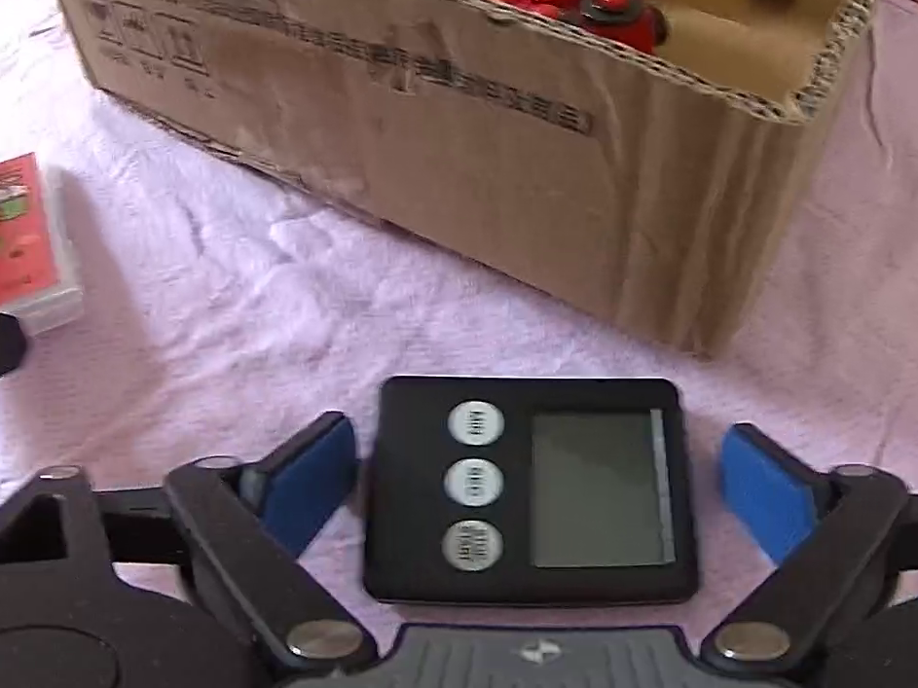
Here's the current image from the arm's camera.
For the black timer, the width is 66 millimeters.
